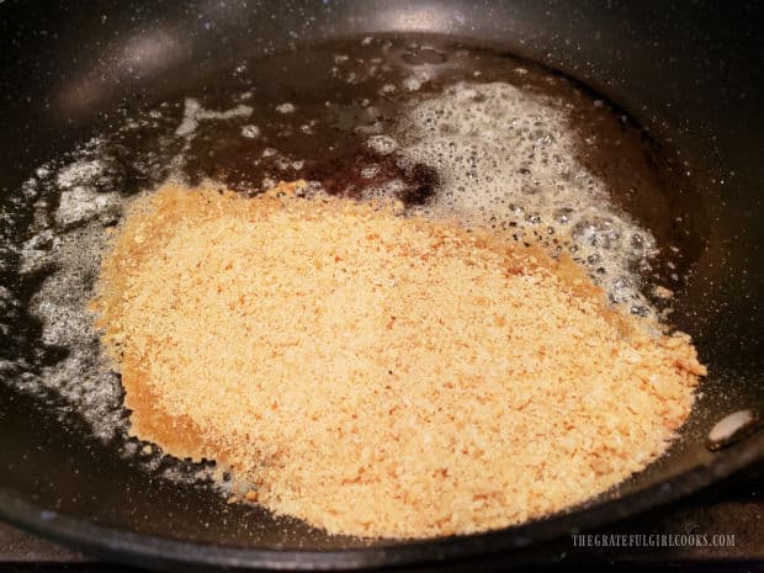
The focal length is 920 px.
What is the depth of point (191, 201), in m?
0.32
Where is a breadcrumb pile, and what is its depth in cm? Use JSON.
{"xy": [378, 361], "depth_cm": 26.0}
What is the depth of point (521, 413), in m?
0.25
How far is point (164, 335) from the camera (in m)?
0.27
